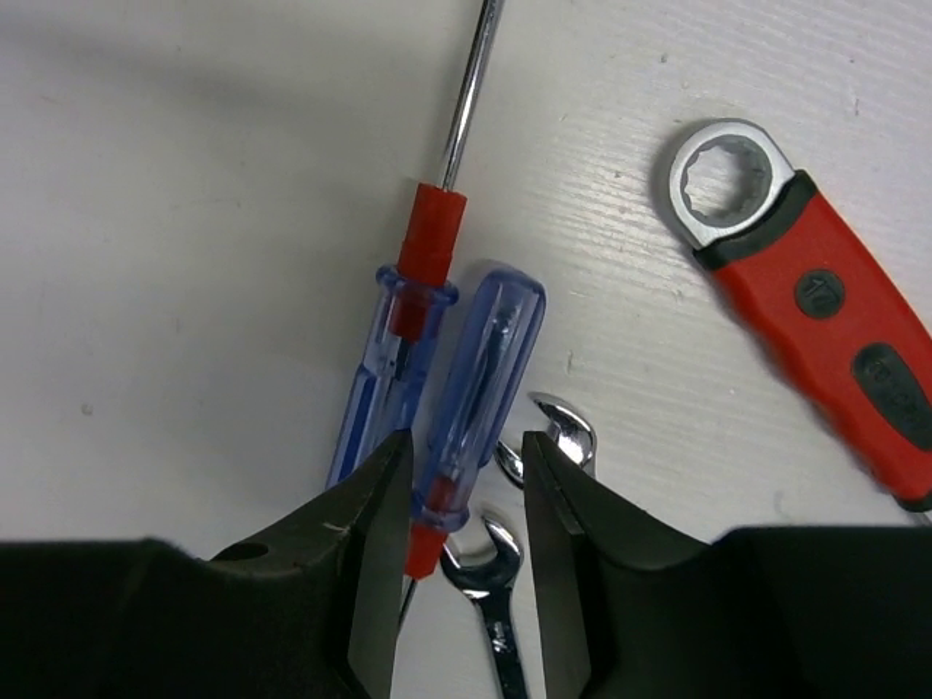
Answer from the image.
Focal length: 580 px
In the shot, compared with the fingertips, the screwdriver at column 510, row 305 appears higher.
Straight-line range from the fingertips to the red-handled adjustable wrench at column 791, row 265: 3.9 inches.
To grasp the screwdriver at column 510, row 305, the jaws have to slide right.
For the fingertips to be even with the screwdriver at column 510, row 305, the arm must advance 1.4 inches.
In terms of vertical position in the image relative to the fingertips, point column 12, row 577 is further down.
